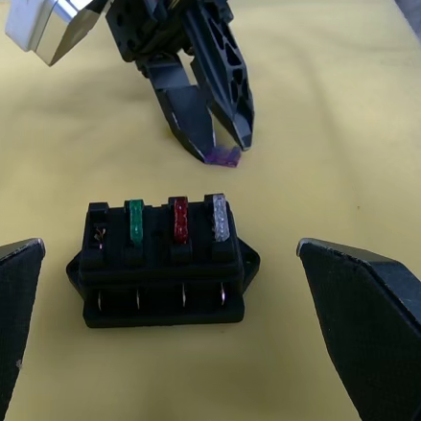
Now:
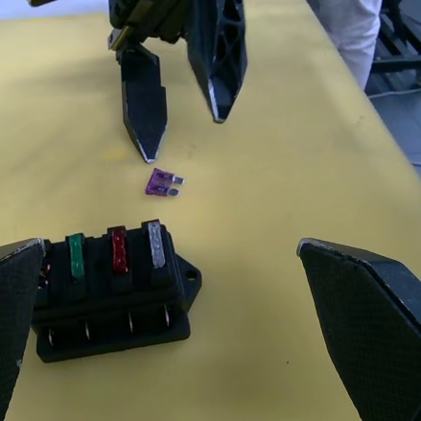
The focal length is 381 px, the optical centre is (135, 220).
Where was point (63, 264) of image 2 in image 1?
[120, 229]
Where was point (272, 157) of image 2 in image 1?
[342, 151]
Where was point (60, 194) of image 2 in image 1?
[117, 166]
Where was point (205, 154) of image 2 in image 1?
[269, 142]
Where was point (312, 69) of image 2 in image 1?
[391, 66]
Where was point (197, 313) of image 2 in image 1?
[251, 296]
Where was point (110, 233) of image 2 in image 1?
[172, 202]
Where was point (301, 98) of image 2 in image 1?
[377, 94]
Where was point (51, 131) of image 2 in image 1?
[111, 106]
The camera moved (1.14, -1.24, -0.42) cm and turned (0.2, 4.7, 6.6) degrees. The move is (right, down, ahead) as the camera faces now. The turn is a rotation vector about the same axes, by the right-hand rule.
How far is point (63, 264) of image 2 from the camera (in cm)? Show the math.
In image 1: (120, 229)
Lens distortion: small
With the camera's turn undone = (120, 229) rotated by (-0.2, -4.7, -6.6) degrees = (90, 234)
Disparity in y = 234 - 264 = -30 px
Pixels from centre = 234 - 220 = 14 px
Depth = (focal length * move down - pixels from centre * move ahead) / disparity = (381 * (-1.24) - 14 * (-0.42)) / (-30) = (-472.44 - (-5.88)) / (-30) = -466.56 / (-30) = 15.6 cm
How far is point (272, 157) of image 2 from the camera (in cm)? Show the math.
In image 1: (342, 151)
Lens distortion: small
With the camera's turn undone = (342, 151) rotated by (-0.2, -4.7, -6.6) degrees = (294, 134)
Disparity in y = 134 - 157 = -23 px
Pixels from centre = 134 - 220 = -86 px
Depth = (focal length * move down - pixels from centre * move ahead) / disparity = (381 * (-1.24) - (-86) * (-0.42)) / (-23) = (-472.44 - 36.12) / (-23) = -508.56 / (-23) = 22.1 cm
